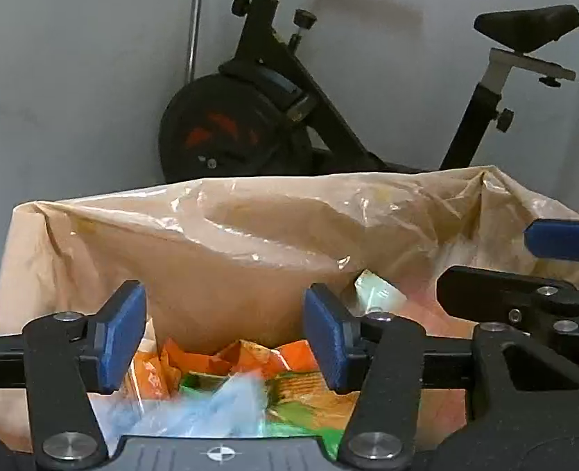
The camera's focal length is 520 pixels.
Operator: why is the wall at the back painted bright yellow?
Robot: the wall at the back is actually grey, not yellow.
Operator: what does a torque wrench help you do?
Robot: it lets you tighten a bolt to a set amount of torque.
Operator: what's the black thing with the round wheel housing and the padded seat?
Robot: it looks like an exercise bike.
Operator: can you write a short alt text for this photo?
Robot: a robot gripper reaches into an open container lined with brown plastic that holds colorful packets.
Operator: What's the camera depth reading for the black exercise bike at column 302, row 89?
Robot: Approximately 48.2in
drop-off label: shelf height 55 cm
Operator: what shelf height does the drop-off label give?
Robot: 55 cm
